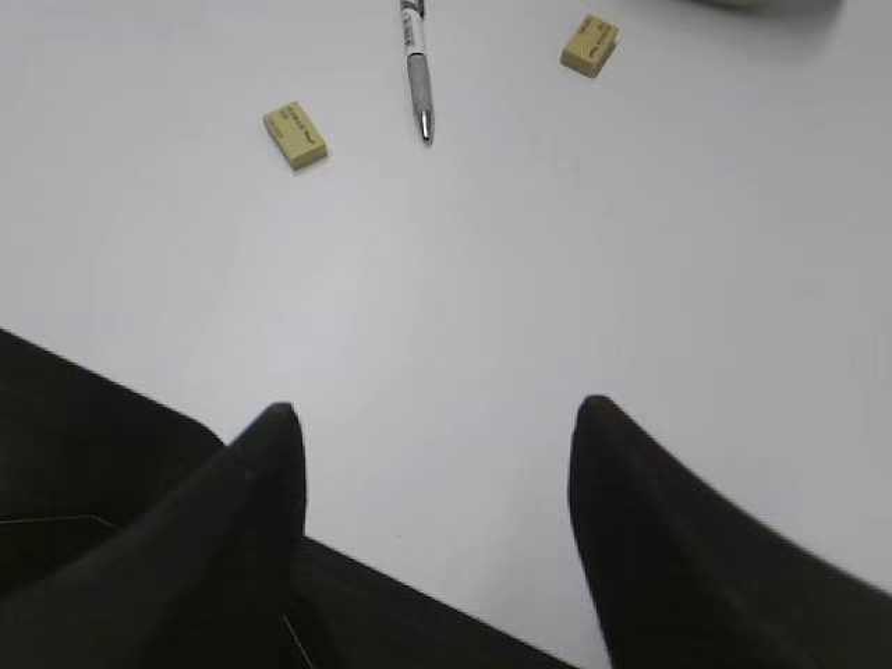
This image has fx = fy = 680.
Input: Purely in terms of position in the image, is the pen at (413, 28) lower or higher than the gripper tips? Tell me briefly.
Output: The pen at (413, 28) is higher in the image.
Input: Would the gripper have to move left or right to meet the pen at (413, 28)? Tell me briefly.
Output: Left, that's it.
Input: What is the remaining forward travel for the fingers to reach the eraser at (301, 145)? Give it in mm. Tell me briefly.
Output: Estimated 265 millimetres.
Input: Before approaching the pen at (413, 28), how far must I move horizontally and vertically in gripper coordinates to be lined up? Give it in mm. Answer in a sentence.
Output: It's 10 millimetres left and 56 millimetres up.
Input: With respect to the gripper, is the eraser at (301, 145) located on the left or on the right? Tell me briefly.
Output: Left, that's it.
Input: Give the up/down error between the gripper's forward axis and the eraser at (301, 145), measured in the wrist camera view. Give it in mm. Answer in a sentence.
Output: That's 2 millimetres up, gripper frame.
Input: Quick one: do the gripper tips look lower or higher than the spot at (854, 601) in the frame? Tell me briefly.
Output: The gripper tips are higher in the frame.
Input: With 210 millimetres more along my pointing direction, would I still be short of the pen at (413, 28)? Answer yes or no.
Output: yes
